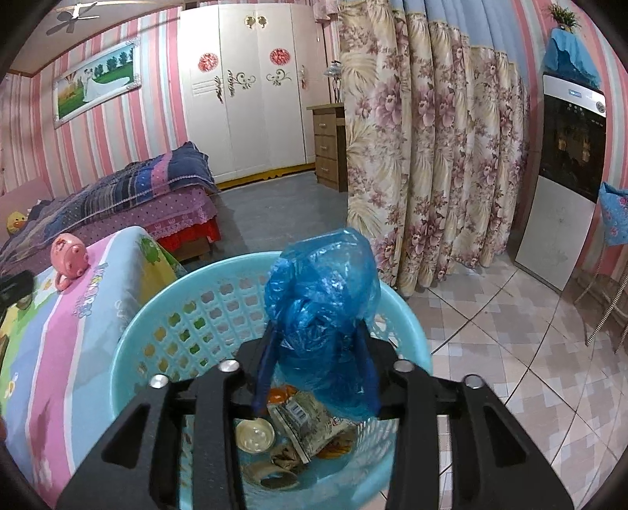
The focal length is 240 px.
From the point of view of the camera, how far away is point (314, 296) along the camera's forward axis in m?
0.102

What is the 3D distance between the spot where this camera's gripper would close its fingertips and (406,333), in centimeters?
7.3

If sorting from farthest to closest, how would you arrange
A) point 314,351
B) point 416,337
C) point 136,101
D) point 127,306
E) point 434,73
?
point 136,101 > point 434,73 > point 127,306 > point 416,337 > point 314,351

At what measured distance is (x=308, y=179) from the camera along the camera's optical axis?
7.664ft

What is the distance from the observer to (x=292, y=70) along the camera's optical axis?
6.564 ft

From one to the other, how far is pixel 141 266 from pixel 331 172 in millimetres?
1816

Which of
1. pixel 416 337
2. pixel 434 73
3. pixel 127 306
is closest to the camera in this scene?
pixel 416 337

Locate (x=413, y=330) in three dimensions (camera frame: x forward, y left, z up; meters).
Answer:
(0.152, -0.068, -0.051)

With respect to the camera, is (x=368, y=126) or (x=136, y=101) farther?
(x=136, y=101)

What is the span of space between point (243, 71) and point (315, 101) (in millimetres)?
881

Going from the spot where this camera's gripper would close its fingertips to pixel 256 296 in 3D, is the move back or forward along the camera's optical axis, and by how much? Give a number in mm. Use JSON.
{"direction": "forward", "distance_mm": 140}

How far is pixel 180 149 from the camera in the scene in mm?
1816

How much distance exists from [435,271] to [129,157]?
10.503 feet

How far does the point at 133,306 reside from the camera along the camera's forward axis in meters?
0.251

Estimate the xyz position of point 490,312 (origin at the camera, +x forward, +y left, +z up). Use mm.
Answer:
(746, -688, -213)

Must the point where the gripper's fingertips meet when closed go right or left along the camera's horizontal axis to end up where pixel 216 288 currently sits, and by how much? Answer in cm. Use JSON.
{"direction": "left", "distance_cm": 10.8}

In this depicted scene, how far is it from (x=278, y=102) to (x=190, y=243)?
1876mm

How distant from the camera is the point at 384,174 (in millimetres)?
531

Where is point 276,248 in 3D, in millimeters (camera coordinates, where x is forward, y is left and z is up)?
(1272, 202, 46)

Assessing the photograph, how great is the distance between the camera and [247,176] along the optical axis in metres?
2.378

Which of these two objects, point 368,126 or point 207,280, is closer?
point 207,280

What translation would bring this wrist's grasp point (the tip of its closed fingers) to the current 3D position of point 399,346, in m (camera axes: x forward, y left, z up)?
(0.037, -0.063, -0.031)

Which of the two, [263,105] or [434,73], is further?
[263,105]

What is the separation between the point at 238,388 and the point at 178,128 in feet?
10.250

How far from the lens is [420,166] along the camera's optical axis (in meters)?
0.567

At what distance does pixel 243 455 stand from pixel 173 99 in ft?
10.467

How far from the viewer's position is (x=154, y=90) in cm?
183.4
